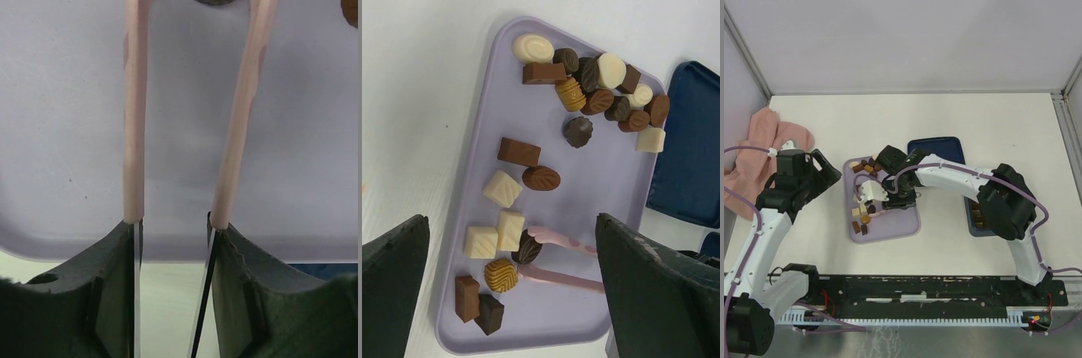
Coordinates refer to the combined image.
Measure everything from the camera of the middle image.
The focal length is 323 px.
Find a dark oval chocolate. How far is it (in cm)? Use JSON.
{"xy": [527, 250], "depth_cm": 30.4}
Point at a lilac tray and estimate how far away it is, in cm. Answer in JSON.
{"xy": [612, 194], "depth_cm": 36.0}
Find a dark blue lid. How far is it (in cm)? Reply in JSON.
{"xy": [701, 149], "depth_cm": 42.4}
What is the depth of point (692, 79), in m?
0.397
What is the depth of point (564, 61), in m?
0.290
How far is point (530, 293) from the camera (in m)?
0.329
